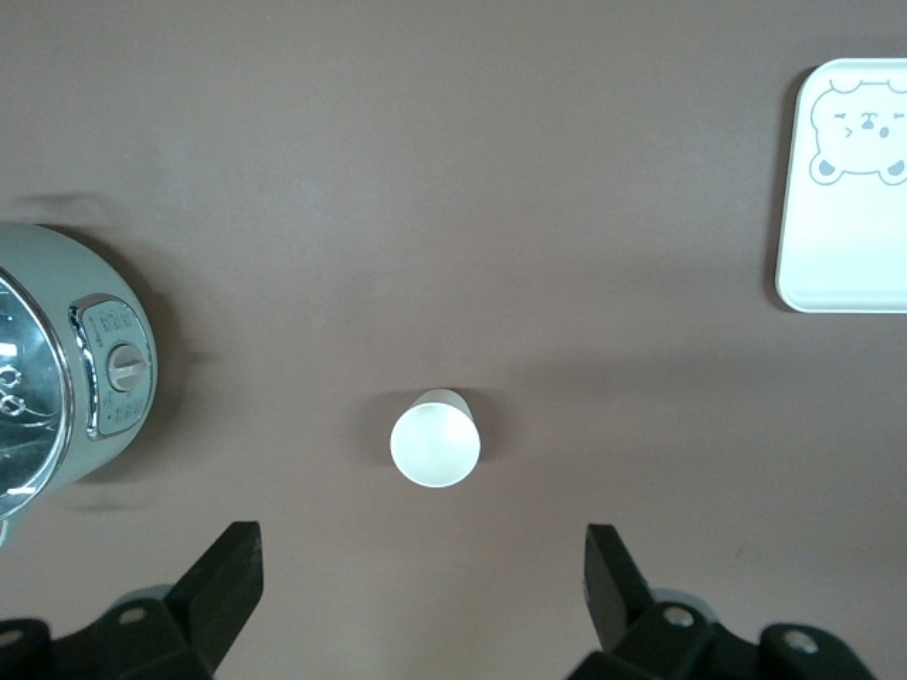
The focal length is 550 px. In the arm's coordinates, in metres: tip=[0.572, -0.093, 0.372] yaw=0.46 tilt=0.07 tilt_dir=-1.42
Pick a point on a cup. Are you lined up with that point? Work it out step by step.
Cup: pixel (435, 442)
Where the gripper would land: (456, 348)
Gap right in the image ~ -0.017 m
Gap up in the image ~ -0.065 m
Image right, in the arm's axes = (cos(yaw), sin(yaw)) = (cos(0.46), sin(0.46)) = (0.896, 0.444)
Image up, in the arm's axes = (-sin(yaw), cos(yaw)) = (-0.444, 0.896)
Move = gap right * image right + gap up * image up = -0.017 * (0.896, 0.444) + (-0.065) * (-0.444, 0.896) = (0.014, -0.066) m
Goal = tip + move = (0.572, -0.093) + (0.014, -0.066) = (0.586, -0.159) m
Length of the move = sqrt(0.014**2 + (-0.066)**2) = 0.067 m
Lined up (within 0.02 m)? 0.067 >= 0.02, so no
